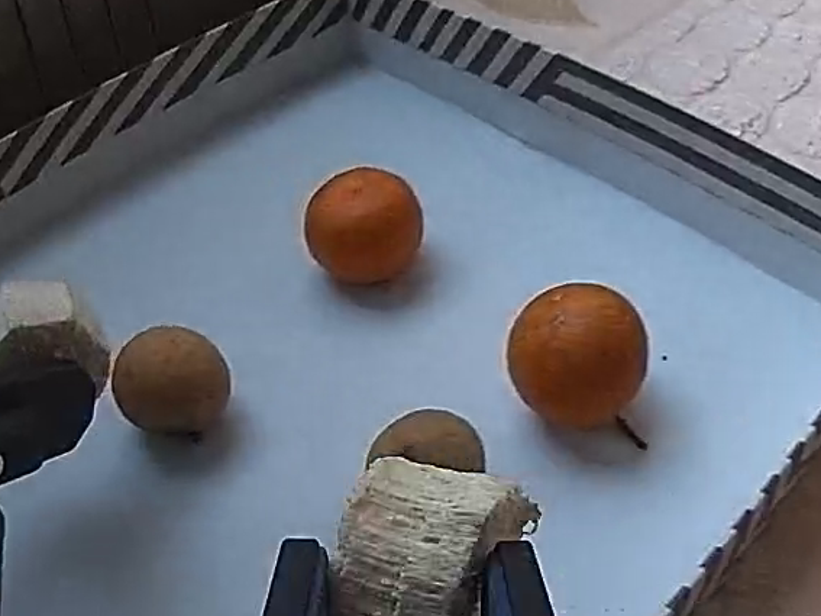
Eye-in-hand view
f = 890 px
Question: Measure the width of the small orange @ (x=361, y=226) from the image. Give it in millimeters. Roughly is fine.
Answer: around 31 mm

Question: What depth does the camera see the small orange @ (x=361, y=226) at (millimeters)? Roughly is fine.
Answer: around 227 mm

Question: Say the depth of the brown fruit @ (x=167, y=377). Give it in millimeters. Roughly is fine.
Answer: around 197 mm

